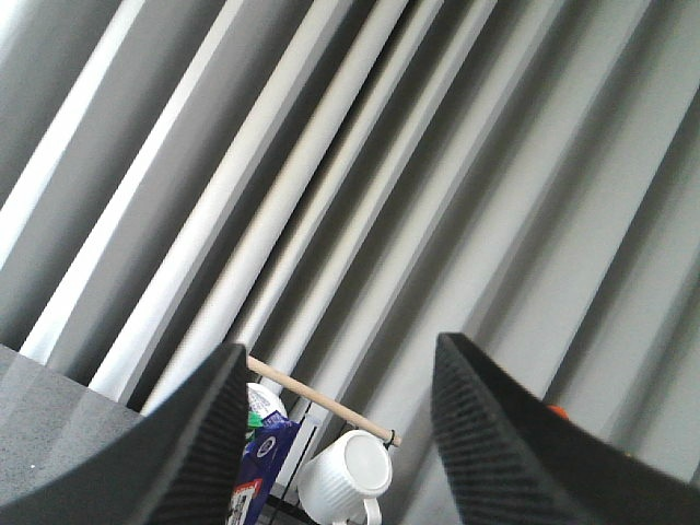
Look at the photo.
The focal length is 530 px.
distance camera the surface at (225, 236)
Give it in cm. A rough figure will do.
I'd say 82 cm.
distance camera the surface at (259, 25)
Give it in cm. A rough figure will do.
I'd say 86 cm.
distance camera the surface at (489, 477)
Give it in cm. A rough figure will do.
I'd say 9 cm.
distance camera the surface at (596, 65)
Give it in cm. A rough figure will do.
I'd say 90 cm.
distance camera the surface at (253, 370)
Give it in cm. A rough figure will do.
I'd say 67 cm.
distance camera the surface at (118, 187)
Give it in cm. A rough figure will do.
I'd say 79 cm.
